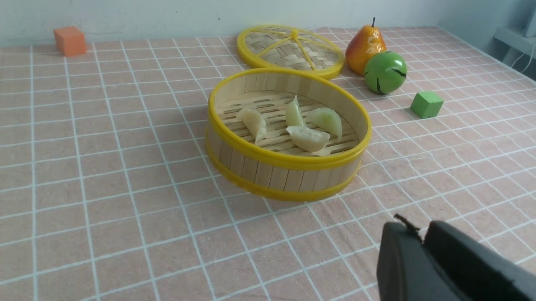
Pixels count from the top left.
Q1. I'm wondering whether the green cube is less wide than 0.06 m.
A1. Yes

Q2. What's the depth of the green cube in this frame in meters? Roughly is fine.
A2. 0.66 m

